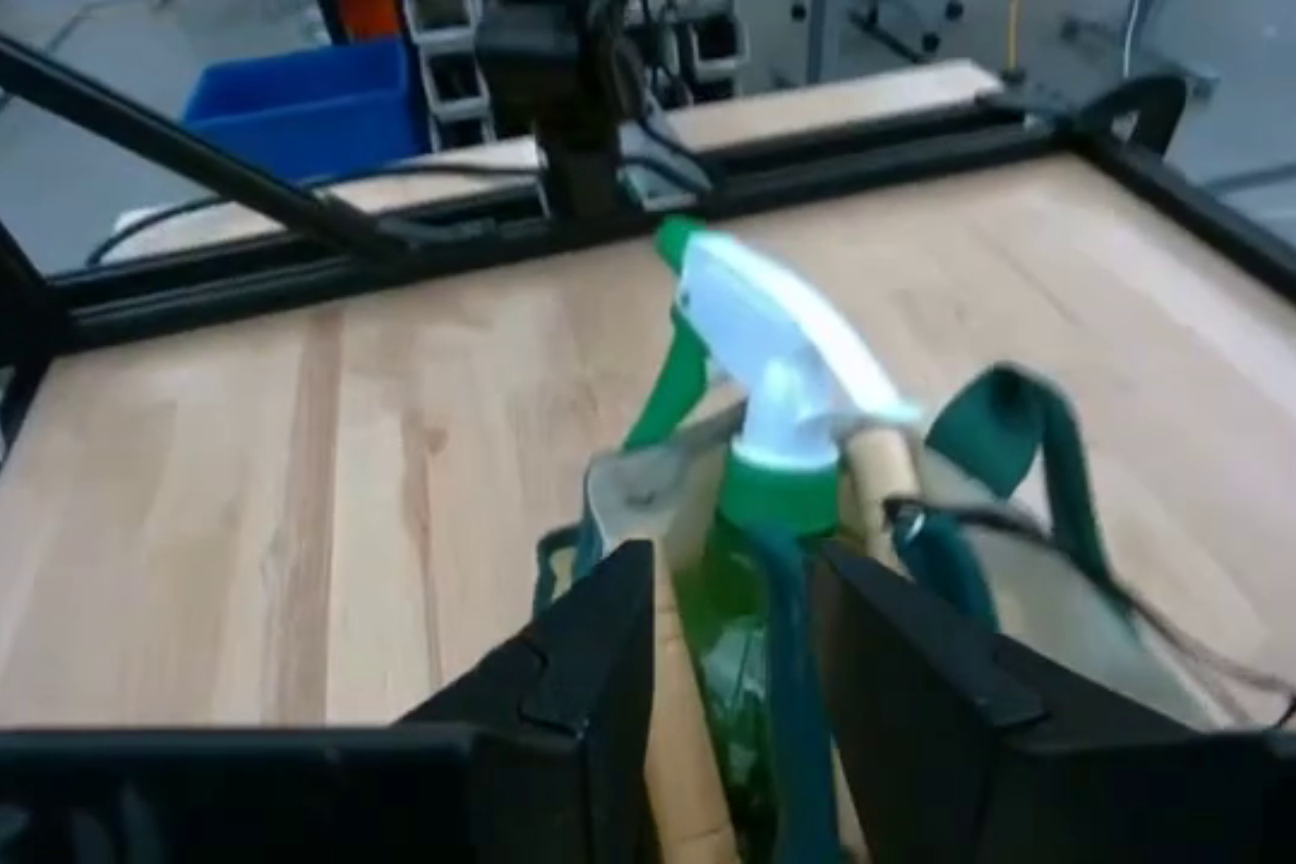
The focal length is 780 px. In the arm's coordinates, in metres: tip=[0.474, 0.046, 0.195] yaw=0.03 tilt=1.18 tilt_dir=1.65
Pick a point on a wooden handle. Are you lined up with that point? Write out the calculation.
Wooden handle: pixel (687, 802)
Where the gripper would land if lowered straight down: (750, 808)
Gap right in the picture ~ -0.013 m
Gap up in the picture ~ -0.002 m
Picture right, in the arm's axes = (cos(yaw), sin(yaw)) = (cos(0.03), sin(0.03)) = (1.000, 0.030)
Picture up, in the arm's axes = (-sin(yaw), cos(yaw)) = (-0.030, 1.000)
Move = gap right * picture right + gap up * picture up = -0.013 * (1.000, 0.030) + (-0.002) * (-0.030, 1.000) = (-0.013, -0.002) m
New position = tip + move = (0.474, 0.046) + (-0.013, -0.002) = (0.461, 0.044) m
Distance to move = sqrt((-0.013)**2 + (-0.002)**2) = 0.013 m
Lined up (within 0.02 m)? 0.013 < 0.02, so yes
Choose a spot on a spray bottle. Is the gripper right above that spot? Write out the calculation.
Spray bottle: pixel (757, 325)
Where the gripper would land if lowered straight down: (750, 808)
Gap right in the picture ~ 0.012 m
Gap up in the picture ~ 0.092 m
Picture right, in the arm's axes = (cos(yaw), sin(yaw)) = (cos(0.03), sin(0.03)) = (1.000, 0.030)
Picture up, in the arm's axes = (-sin(yaw), cos(yaw)) = (-0.030, 1.000)
Move = gap right * picture right + gap up * picture up = 0.012 * (1.000, 0.030) + 0.092 * (-0.030, 1.000) = (0.009, 0.092) m
New position = tip + move = (0.474, 0.046) + (0.009, 0.092) = (0.483, 0.138) m
Distance to move = sqrt(0.009**2 + 0.092**2) = 0.092 m
Lined up (within 0.02 m)? 0.092 >= 0.02, so no
